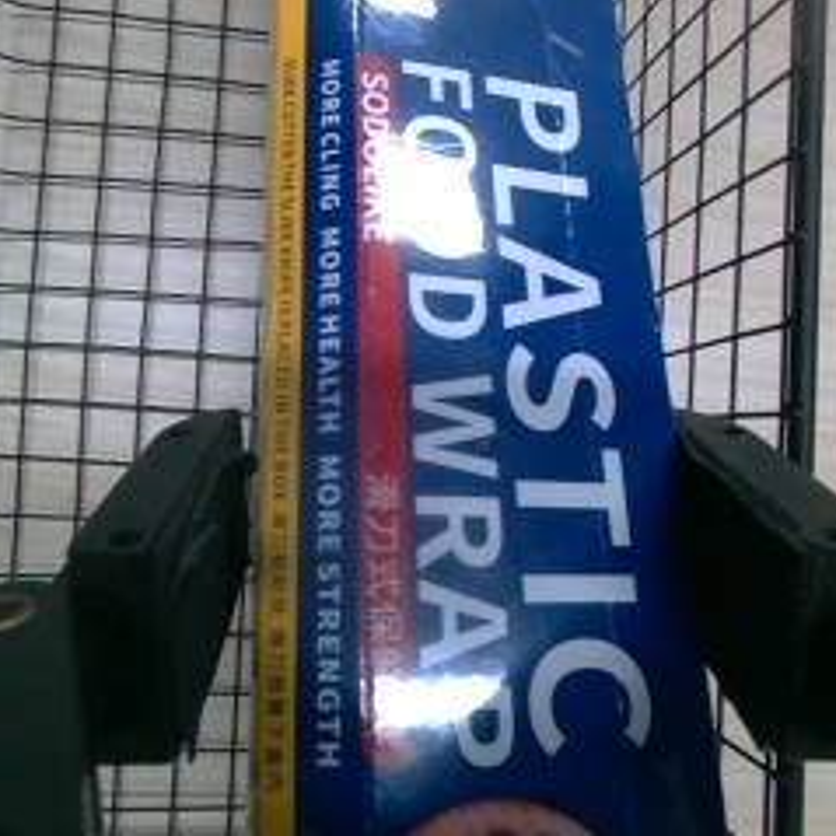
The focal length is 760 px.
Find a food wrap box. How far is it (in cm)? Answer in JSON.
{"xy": [484, 694], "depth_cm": 6.7}
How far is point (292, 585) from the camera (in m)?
0.07
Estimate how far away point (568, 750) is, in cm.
6.7
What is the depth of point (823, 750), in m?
0.07
